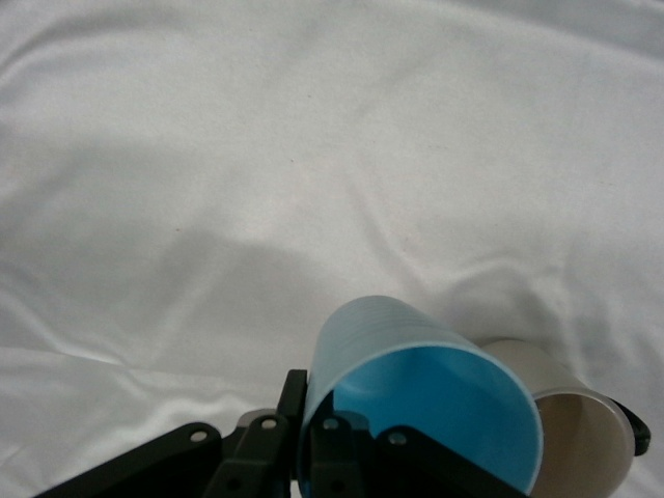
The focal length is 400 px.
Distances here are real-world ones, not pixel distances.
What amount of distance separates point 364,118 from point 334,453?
0.793 feet

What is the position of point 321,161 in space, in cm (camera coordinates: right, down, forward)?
(-1.0, -6.8, 29.7)

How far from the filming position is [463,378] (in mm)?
183

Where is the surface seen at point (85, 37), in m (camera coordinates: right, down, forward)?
(-0.176, -0.152, 0.280)

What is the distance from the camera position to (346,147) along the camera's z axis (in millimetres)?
295

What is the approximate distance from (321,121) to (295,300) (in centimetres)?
13.7

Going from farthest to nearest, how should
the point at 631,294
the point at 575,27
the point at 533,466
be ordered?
the point at 631,294, the point at 575,27, the point at 533,466

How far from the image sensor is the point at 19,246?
310 mm

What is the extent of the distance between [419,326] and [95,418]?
0.318 meters

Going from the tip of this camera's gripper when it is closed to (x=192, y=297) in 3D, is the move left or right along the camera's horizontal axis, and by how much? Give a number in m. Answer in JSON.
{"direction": "left", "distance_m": 0.103}

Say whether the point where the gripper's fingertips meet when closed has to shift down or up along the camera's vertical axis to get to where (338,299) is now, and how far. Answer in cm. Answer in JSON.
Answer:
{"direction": "up", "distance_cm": 2.6}

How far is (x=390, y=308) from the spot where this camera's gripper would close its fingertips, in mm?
61

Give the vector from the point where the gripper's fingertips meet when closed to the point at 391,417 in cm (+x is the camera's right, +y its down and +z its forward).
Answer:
(3.9, 2.0, 3.7)

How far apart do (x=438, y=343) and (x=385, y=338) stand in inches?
0.71

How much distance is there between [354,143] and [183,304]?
0.183 meters

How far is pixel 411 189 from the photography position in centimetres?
30.1

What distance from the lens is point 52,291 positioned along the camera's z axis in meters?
0.317

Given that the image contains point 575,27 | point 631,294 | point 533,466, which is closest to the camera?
point 533,466

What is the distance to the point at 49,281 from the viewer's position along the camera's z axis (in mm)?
315

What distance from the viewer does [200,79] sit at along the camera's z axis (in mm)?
286

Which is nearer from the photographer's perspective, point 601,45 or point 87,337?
point 601,45

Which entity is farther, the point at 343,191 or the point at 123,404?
the point at 123,404

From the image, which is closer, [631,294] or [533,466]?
[533,466]

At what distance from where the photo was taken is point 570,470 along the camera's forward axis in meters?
0.273

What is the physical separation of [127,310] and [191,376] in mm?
74

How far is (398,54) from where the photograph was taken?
283mm

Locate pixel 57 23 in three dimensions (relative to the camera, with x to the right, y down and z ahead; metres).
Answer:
(-0.193, -0.160, 0.278)
